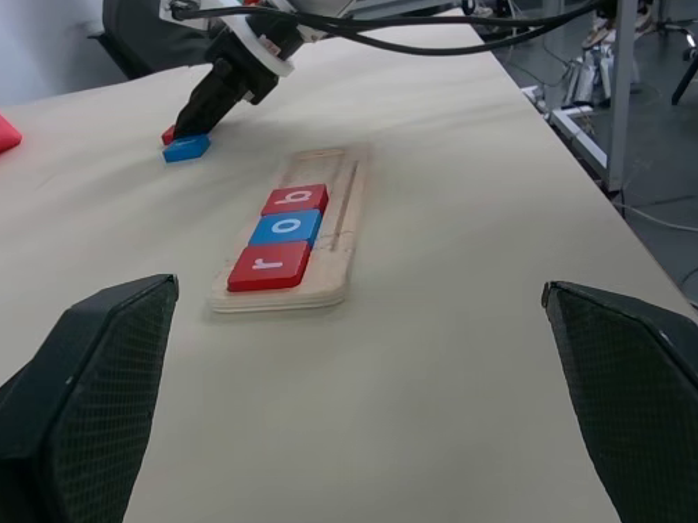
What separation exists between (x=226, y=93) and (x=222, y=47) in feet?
0.10

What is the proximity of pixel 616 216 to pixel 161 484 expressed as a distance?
194mm

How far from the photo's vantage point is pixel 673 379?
6.7cm

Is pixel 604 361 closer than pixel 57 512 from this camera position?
No

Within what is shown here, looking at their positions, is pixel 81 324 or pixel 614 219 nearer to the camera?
pixel 81 324

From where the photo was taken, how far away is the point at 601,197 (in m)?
0.24

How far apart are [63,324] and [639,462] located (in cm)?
7.8

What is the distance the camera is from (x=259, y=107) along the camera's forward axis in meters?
0.47

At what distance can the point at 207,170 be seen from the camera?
14.14 inches

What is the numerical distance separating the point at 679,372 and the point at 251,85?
37.4cm

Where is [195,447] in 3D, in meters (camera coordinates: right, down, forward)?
(-0.036, 0.044, 0.125)

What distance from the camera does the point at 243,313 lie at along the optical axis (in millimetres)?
208

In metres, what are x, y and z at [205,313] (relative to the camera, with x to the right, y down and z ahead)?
(-0.056, 0.021, 0.213)

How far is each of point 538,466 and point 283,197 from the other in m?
0.20

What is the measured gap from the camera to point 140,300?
79 mm

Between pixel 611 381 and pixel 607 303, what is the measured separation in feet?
0.04

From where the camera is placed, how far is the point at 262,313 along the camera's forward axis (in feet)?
0.68

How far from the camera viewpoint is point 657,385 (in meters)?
0.07

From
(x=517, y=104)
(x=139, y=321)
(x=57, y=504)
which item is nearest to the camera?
(x=57, y=504)

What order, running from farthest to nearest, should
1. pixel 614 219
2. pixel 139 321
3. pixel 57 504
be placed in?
pixel 614 219 → pixel 139 321 → pixel 57 504

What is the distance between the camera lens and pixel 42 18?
3.110 ft

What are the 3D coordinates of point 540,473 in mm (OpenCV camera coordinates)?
(37, 41, 106)
